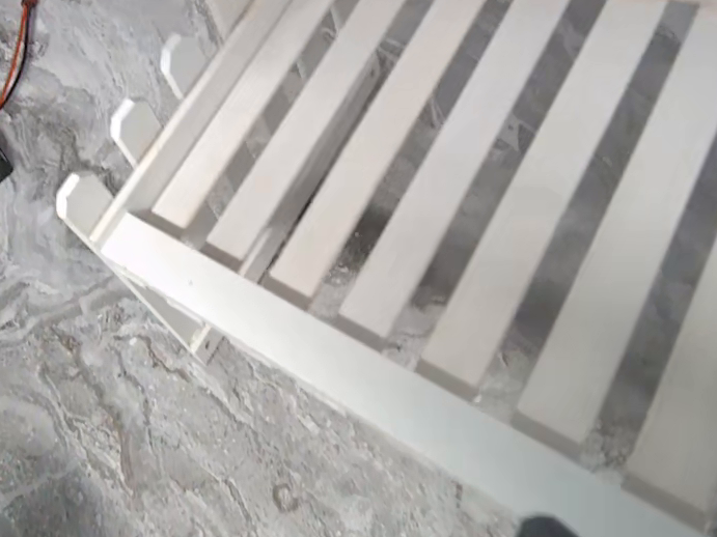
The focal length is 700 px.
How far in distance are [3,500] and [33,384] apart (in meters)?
0.063

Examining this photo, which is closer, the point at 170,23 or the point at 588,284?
the point at 588,284

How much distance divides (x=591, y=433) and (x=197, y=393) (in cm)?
22.3

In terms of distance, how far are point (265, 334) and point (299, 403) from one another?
5.80 inches

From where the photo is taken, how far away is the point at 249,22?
1.017ft

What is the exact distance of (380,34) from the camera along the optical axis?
0.316 meters

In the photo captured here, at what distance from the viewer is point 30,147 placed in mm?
491

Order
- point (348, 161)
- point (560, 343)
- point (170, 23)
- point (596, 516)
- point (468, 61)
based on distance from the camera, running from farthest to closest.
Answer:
point (170, 23) → point (468, 61) → point (348, 161) → point (560, 343) → point (596, 516)

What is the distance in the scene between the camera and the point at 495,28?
0.319 meters

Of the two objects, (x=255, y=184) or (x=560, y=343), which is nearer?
(x=560, y=343)

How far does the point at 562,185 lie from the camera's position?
27.6 cm

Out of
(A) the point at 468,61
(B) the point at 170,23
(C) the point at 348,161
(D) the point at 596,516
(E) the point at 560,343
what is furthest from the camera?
(B) the point at 170,23

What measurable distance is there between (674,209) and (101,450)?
0.992ft

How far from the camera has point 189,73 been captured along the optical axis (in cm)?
29.1

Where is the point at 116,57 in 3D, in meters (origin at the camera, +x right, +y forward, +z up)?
(-0.192, 0.516, 0.157)

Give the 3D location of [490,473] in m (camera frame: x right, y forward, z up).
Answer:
(0.034, 0.225, -0.053)

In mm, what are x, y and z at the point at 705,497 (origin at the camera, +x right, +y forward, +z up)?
(89, 229, -55)

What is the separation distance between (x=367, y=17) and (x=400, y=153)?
0.067 m

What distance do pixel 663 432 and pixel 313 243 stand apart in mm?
120

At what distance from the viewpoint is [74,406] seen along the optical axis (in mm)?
402

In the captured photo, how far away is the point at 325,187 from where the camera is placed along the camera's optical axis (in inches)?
11.23

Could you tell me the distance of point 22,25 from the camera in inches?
21.24

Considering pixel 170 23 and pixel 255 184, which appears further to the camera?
pixel 170 23
